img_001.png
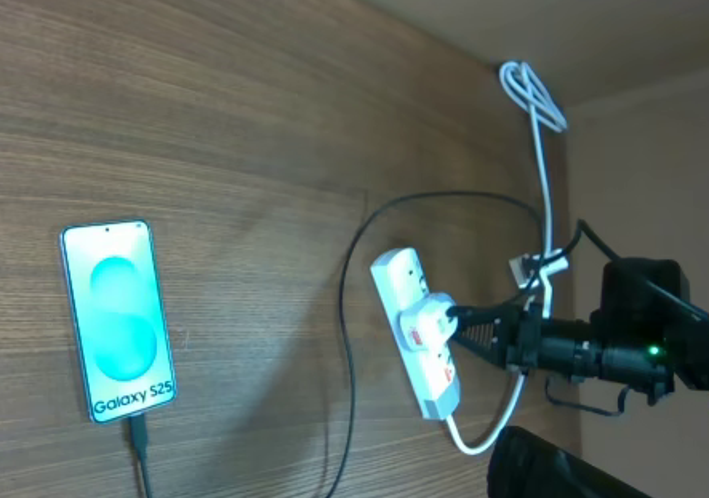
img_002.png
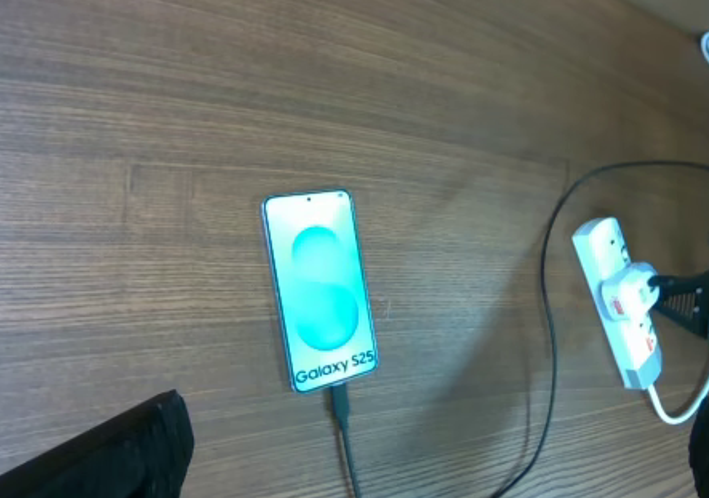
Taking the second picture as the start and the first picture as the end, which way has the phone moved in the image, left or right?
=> Left
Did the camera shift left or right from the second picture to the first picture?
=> Right
